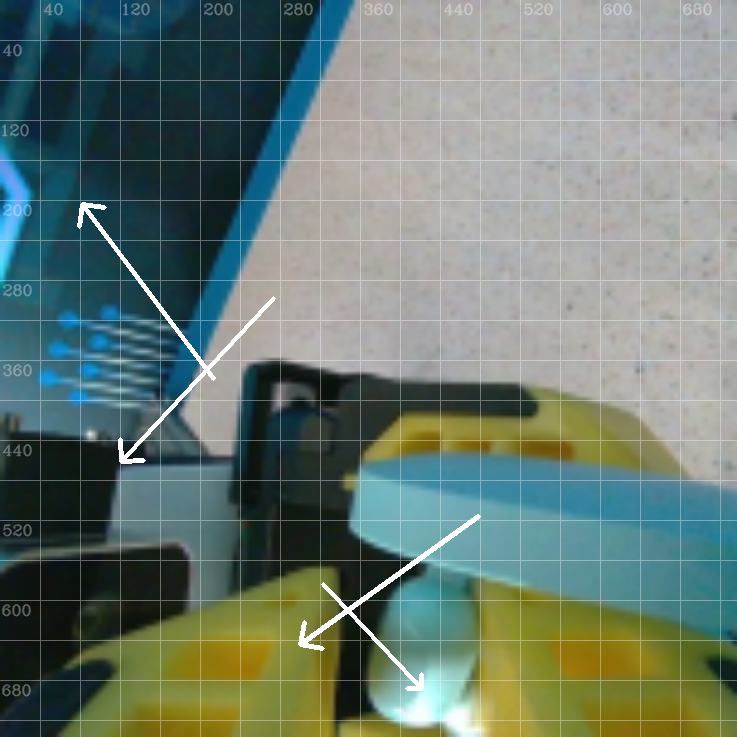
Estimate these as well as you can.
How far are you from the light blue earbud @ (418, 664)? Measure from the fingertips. 1.4 cm.
